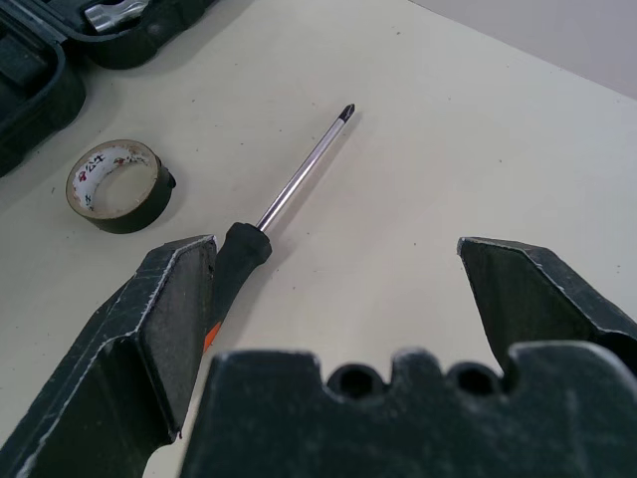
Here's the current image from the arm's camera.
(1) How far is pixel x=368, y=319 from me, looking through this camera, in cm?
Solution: 18.9 cm
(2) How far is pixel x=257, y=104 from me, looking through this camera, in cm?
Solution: 24.9 cm
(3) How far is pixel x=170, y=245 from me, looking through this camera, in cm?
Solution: 8.5 cm
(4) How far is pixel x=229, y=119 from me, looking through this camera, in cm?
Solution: 24.5 cm
